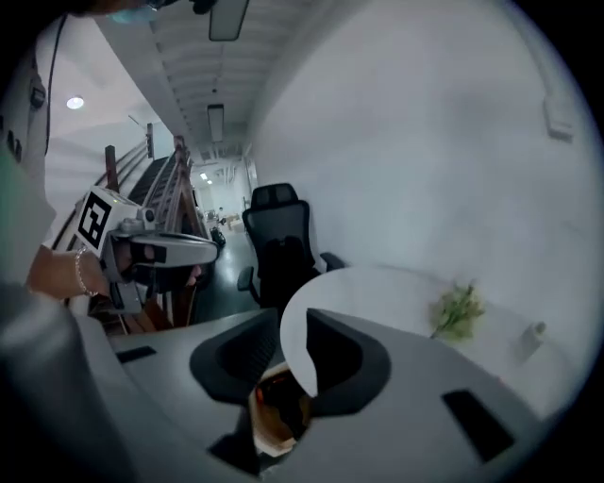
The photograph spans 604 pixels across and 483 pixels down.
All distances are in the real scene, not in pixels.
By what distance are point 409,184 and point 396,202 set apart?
91 mm

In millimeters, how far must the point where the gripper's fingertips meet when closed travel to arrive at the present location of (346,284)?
448

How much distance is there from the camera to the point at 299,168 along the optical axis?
1.13m

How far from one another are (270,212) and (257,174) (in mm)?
1815

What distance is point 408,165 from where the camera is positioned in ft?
1.41

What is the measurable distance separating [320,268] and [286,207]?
1.941ft

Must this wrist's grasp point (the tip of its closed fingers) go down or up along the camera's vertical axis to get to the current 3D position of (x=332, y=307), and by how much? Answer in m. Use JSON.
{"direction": "down", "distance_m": 0.155}

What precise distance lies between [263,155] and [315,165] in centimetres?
135.0

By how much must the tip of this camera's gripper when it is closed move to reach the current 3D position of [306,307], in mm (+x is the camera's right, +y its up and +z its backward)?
(28, -159, -316)

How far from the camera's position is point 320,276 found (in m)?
0.56

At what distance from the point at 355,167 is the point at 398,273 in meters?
0.54

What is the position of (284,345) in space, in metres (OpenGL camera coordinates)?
(-0.037, -0.262, -0.303)

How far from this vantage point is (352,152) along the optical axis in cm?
64.2

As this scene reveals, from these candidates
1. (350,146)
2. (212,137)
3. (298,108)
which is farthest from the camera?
(212,137)

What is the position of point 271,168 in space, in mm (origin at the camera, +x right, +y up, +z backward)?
(-372, 941, -1745)

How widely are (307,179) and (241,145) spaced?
3.40 m

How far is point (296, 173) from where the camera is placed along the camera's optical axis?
46.99 inches

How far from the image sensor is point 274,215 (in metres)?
1.10

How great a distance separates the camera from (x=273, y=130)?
139.7cm

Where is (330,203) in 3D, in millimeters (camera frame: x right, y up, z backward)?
(205, 240, -909)

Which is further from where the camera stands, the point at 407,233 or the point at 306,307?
the point at 407,233

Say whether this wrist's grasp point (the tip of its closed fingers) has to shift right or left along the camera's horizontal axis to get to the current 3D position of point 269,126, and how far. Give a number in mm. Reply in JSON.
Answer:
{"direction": "left", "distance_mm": 362}

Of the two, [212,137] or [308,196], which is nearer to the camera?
[308,196]

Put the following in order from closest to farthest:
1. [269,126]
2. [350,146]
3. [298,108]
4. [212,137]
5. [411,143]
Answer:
1. [411,143]
2. [350,146]
3. [298,108]
4. [269,126]
5. [212,137]

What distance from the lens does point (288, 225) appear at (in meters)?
1.13

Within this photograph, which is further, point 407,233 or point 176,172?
point 176,172

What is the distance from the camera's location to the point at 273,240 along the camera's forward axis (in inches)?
44.16
